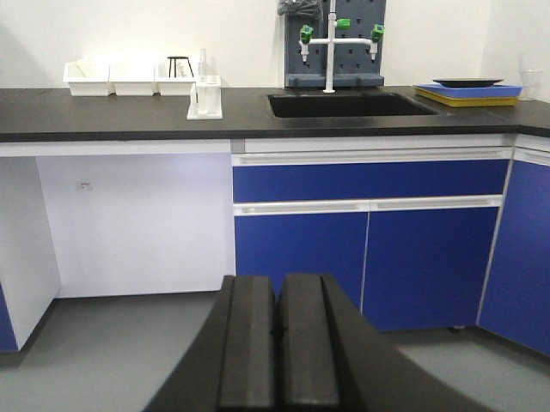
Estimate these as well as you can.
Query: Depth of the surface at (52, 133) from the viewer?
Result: 106 cm
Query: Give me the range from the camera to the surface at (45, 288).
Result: 152 cm
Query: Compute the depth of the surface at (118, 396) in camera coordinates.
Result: 120 cm
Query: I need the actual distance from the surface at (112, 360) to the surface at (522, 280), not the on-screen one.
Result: 126 cm
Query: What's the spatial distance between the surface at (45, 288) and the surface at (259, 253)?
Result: 83 cm
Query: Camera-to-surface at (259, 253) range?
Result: 124 cm
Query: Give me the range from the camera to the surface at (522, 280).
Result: 125 cm
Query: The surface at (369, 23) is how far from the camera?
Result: 171 cm
